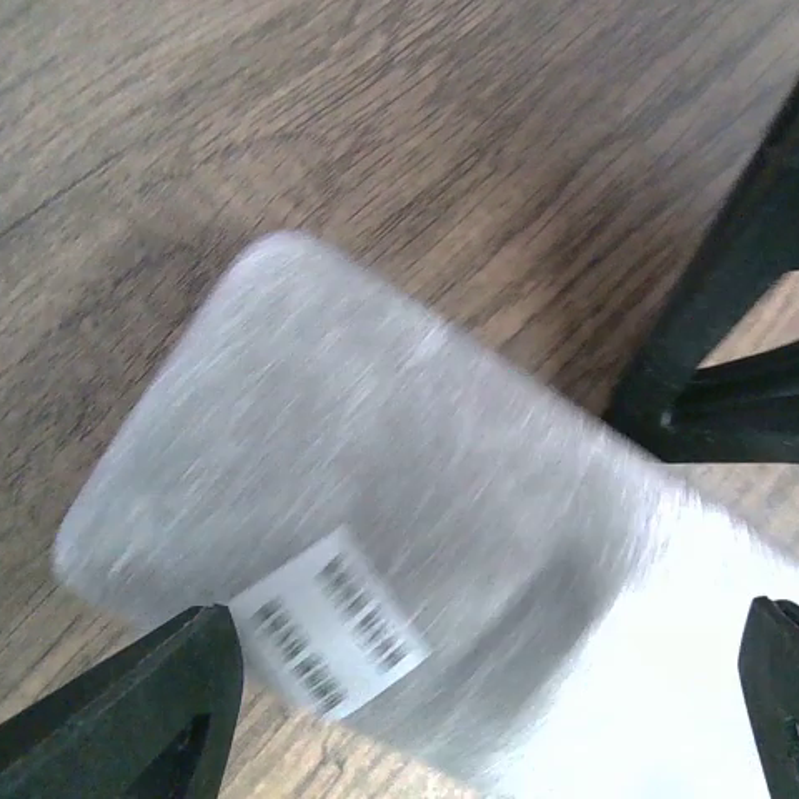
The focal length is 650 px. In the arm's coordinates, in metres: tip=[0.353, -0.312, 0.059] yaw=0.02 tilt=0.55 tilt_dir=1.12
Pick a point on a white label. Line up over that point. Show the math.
White label: at (327, 633)
Spot straight below the gripper: (471, 619)
Error right in the picture ≈ -0.024 m
Error up in the picture ≈ 0.000 m
Picture right, in the arm's axes = (cos(yaw), sin(yaw)) = (cos(0.02), sin(0.02)) = (1.000, 0.020)
Picture up, in the arm's axes = (-sin(yaw), cos(yaw)) = (-0.020, 1.000)
Move = error right × picture right + error up × picture up = -0.024 × (1.000, 0.020) + 0.000 × (-0.020, 1.000) = (-0.024, 0.000) m
New position = tip + move = (0.353, -0.312) + (-0.024, 0.000) = (0.329, -0.312) m
Distance to move = √((-0.024)² + 0.000²) = 0.024 m
Lined up before moving (within 0.02 m)? 0.024 ≥ 0.02, so no
